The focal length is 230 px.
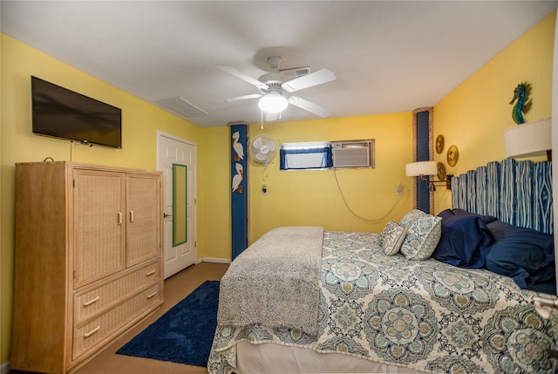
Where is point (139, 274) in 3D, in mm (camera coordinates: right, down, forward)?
(-1332, 835, 2244)

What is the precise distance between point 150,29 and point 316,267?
198cm

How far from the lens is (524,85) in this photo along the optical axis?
5.49ft

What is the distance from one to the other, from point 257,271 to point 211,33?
1688 millimetres

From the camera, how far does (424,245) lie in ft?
5.75

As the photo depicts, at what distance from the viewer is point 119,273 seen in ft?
6.57

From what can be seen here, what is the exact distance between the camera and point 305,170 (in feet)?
12.3

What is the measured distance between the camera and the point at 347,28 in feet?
5.27

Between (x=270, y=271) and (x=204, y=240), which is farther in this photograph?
(x=204, y=240)

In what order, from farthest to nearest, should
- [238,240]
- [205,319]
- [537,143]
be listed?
1. [238,240]
2. [205,319]
3. [537,143]

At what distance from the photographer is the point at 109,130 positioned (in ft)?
7.85

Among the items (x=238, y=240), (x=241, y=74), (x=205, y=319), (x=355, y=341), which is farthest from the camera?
(x=238, y=240)

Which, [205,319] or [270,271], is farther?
[205,319]

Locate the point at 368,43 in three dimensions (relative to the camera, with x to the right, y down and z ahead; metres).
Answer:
(0.68, -1.09, 1.77)

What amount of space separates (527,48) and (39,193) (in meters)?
3.60

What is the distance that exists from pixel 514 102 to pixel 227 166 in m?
3.49

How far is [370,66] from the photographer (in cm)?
212

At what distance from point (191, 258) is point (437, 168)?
12.5 ft

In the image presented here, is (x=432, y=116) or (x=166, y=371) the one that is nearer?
(x=166, y=371)

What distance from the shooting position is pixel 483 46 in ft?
5.97

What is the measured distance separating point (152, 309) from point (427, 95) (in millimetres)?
3871

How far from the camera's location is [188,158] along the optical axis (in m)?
3.78

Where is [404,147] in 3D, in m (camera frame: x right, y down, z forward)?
(1.85, -0.58, 3.46)
